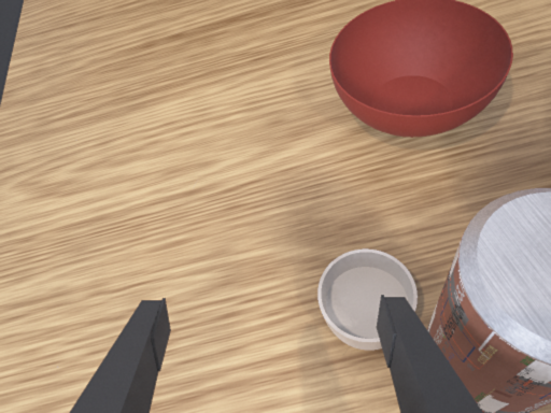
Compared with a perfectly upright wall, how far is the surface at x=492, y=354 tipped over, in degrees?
around 0°
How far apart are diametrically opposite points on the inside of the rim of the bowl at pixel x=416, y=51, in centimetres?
around 11.1 centimetres
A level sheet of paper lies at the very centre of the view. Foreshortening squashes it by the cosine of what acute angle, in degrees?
around 33°
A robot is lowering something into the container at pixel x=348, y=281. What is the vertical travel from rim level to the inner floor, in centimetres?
around 1.8 centimetres
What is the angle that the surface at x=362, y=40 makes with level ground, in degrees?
around 68°
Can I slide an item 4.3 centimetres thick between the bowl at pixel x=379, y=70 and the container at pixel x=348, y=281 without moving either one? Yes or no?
yes
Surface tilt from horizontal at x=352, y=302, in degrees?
around 0°
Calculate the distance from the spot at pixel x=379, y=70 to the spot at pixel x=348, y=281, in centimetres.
around 17.3 centimetres
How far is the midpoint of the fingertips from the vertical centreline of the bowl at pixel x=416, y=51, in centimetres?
around 21.0 centimetres
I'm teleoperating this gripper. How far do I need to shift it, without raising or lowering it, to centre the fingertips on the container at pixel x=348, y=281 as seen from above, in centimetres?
around 5.3 centimetres
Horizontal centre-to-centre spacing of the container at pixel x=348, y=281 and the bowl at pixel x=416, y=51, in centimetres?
around 15.9 centimetres
